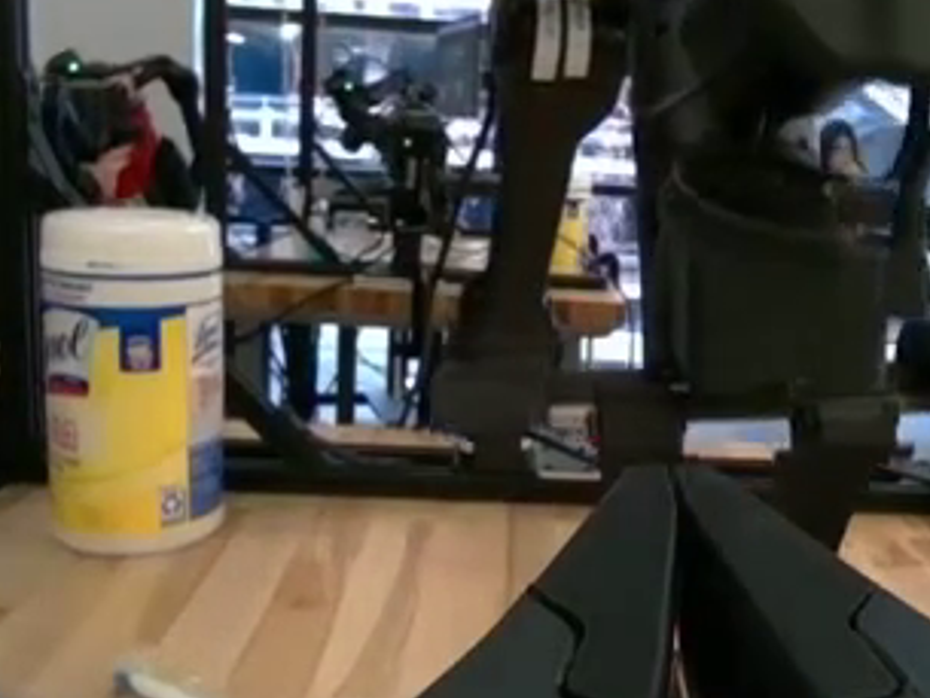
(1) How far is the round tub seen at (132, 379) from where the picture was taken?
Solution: 59.6 cm
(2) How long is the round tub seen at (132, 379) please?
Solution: 21.5 cm
